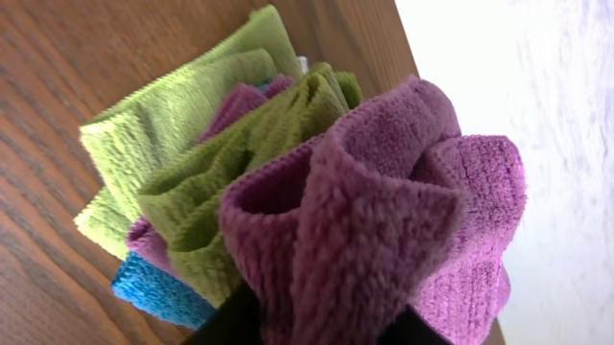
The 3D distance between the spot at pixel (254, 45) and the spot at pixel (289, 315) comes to 18 cm.
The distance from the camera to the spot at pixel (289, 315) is 7 cm.
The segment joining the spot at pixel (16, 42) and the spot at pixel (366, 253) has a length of 19 cm.
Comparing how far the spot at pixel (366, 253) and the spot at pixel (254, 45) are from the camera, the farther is the spot at pixel (254, 45).
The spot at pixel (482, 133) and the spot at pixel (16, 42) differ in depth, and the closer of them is the spot at pixel (16, 42).
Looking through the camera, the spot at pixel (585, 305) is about 45 cm away.
